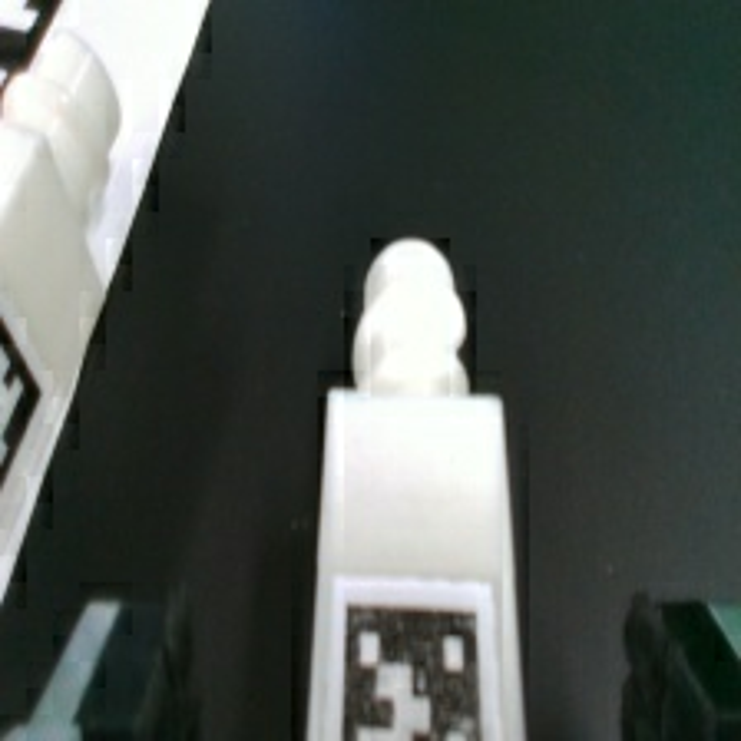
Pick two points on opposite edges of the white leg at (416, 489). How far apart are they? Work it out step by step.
Physical size ≈ 3.0 cm
Endpoints: (322, 489), (507, 489)
Size in pixels = 507 − 322 = 185 px
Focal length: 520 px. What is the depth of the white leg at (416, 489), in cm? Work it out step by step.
Depth = focal length × physical size ÷ size in pixels = 520 × 3.0 ÷ 185 = 8.4 cm
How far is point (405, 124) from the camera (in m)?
0.16
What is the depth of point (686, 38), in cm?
17.7
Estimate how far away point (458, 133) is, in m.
0.16
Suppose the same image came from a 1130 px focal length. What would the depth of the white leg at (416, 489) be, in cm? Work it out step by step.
Depth = focal length × physical size ÷ size in pixels = 1130 × 3.0 ÷ 185 = 18.3 cm
